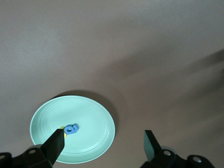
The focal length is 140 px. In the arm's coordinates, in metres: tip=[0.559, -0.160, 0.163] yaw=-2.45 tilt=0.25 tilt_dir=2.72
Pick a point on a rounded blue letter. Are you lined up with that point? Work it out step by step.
Rounded blue letter: pixel (71, 129)
Spot straight below the gripper: (100, 89)
Error right in the image: about -0.077 m
Error up in the image: about -0.096 m
Image right, in the arm's axes = (cos(yaw), sin(yaw)) = (cos(-2.45), sin(-2.45)) = (-0.770, -0.638)
Image up, in the arm's axes = (-sin(yaw), cos(yaw)) = (0.638, -0.770)
Move = error right * image right + error up * image up = -0.077 * (-0.770, -0.638) + (-0.096) * (0.638, -0.770) = (-0.002, 0.123) m
New position = tip + move = (0.559, -0.160) + (-0.002, 0.123) = (0.557, -0.037) m
Distance to move = sqrt((-0.002)^2 + 0.123^2) = 0.123 m
Lined up (within 0.02 m)? 0.123 >= 0.02, so no
